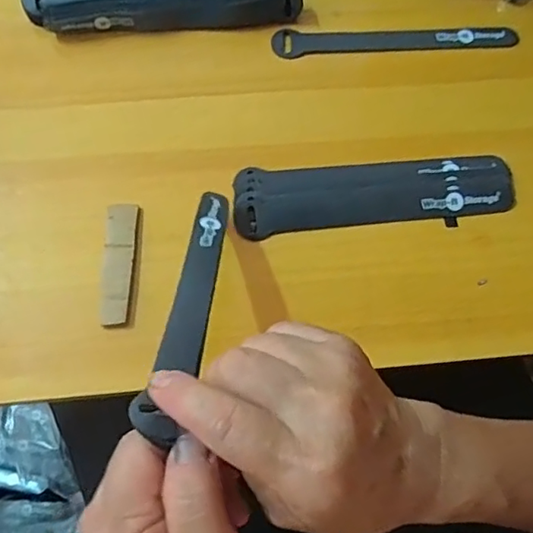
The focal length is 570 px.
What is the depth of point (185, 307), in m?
0.297
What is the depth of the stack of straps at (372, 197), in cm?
40.3
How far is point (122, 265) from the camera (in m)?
0.378
